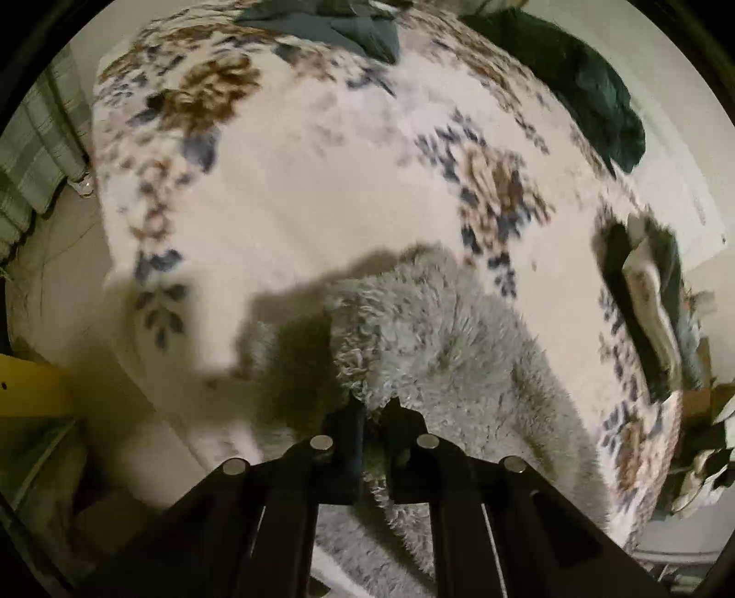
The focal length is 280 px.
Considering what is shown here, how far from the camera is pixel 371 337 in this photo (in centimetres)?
14.6

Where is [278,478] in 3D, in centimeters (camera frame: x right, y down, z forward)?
(-2.4, 4.4, 6.3)

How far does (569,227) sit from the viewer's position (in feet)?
1.002

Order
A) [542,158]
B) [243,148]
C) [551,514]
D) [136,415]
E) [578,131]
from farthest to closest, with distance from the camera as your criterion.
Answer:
[578,131] > [542,158] > [243,148] > [136,415] > [551,514]

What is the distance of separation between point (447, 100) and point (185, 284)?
1.189ft

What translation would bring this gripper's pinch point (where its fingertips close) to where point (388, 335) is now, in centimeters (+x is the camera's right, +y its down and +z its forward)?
(1.0, -2.2, 2.1)

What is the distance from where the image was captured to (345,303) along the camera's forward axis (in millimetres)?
155

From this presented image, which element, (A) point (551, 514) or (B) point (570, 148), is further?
(B) point (570, 148)

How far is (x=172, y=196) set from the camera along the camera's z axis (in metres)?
0.156

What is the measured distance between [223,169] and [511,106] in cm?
46.6

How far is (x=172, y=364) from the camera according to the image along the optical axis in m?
0.140

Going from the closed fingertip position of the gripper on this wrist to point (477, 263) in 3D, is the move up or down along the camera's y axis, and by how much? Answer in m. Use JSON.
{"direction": "up", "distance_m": 0.077}

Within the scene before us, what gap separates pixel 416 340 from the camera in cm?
16.3

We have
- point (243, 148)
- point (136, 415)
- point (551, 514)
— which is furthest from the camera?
point (243, 148)

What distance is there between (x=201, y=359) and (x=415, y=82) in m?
0.380

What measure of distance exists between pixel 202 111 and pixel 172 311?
0.194 m

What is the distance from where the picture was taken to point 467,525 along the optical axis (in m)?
0.046

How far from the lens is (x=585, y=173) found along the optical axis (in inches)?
15.43

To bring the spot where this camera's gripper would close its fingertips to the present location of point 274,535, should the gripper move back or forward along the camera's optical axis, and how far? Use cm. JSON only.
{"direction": "back", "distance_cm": 8.7}

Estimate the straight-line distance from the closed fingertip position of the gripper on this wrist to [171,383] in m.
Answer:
0.121

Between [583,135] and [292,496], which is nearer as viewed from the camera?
[292,496]

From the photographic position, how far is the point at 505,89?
372 millimetres

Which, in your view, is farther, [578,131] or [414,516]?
[578,131]

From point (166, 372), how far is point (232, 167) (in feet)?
0.490

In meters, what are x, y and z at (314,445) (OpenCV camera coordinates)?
(-0.017, 0.040, 0.077)

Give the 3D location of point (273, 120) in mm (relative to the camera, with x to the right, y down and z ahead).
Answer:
(-84, -166, 194)

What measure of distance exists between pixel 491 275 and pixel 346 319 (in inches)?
6.00
